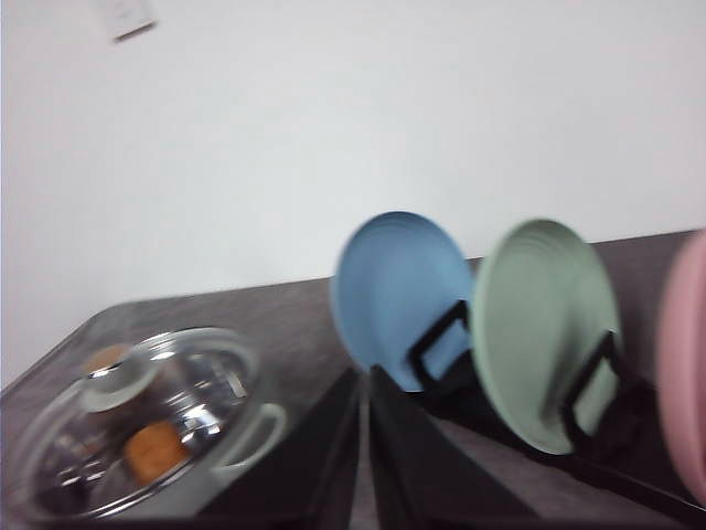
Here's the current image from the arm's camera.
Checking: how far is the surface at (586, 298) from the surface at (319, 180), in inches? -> 18.6 in
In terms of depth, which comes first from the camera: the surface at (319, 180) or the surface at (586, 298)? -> the surface at (586, 298)
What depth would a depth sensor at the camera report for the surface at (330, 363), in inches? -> 26.3 in
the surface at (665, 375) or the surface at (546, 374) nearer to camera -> the surface at (665, 375)
